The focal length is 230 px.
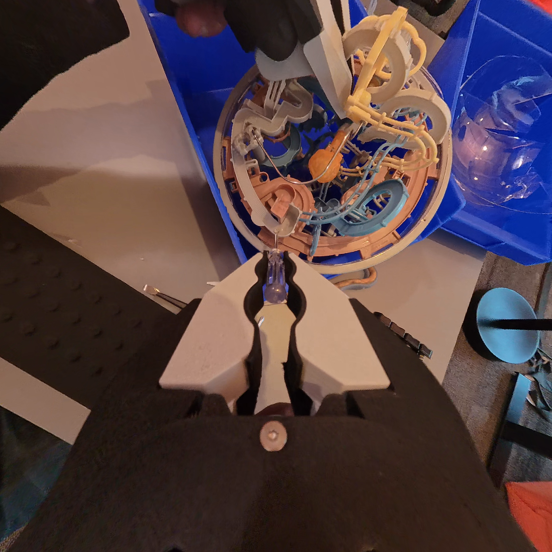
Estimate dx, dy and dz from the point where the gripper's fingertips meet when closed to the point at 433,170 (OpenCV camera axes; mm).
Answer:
(129, -72, 37)

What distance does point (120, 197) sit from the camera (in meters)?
0.26

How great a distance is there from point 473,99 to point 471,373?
4.193 ft

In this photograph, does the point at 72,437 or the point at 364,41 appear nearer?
the point at 364,41

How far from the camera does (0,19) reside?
0.14 m

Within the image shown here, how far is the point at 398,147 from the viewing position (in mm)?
226

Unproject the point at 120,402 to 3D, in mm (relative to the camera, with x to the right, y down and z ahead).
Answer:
(-40, 32, 59)

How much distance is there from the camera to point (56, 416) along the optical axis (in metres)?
0.21

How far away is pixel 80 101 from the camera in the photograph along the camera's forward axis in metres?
0.27

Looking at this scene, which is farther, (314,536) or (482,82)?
(482,82)

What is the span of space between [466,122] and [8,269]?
535 millimetres

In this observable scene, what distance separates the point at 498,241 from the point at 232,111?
33.4 cm

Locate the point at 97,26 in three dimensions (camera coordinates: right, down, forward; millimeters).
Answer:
(-125, -175, 162)

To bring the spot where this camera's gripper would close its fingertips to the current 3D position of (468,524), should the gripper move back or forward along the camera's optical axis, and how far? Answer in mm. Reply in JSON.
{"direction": "back", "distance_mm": 114}

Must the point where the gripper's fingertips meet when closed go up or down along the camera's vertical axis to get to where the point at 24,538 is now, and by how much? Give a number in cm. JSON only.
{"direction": "down", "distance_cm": 6.0}

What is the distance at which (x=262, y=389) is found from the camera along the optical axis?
246 mm

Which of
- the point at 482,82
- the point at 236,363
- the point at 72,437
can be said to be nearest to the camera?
the point at 236,363

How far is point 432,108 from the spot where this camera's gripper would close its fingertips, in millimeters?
142

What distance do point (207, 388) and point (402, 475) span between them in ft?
0.15

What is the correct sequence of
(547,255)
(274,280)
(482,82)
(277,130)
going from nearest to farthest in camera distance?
(274,280) < (277,130) < (547,255) < (482,82)

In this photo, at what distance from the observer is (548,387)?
1199 millimetres

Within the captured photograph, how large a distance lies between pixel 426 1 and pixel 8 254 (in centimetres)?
157.8

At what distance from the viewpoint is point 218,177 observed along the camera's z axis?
0.20 metres

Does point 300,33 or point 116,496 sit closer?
point 116,496

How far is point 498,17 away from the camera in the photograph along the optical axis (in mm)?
308

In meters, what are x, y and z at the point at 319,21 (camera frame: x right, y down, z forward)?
(0.024, -0.140, 0.127)
